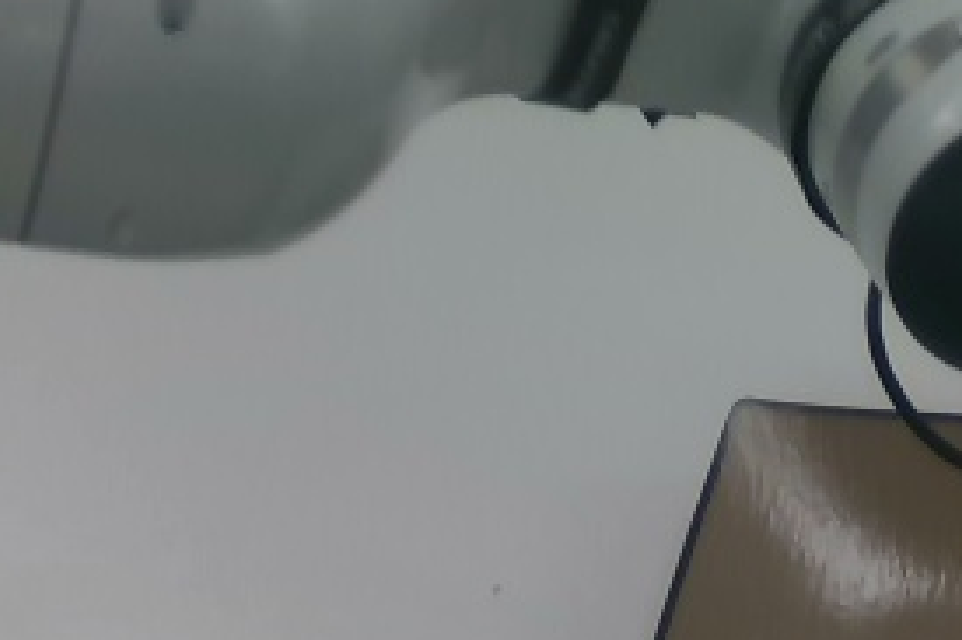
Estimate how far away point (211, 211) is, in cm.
48.5
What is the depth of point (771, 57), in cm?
63.9
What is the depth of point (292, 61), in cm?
47.7
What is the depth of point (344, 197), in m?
0.52
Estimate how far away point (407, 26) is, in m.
0.51
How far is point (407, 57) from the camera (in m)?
0.51
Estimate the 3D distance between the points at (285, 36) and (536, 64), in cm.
14.9
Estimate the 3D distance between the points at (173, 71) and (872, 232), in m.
0.20
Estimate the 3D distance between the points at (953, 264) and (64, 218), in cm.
22.1
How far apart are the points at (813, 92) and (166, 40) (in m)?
0.21
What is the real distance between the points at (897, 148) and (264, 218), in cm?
16.8
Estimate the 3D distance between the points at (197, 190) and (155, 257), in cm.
3.1
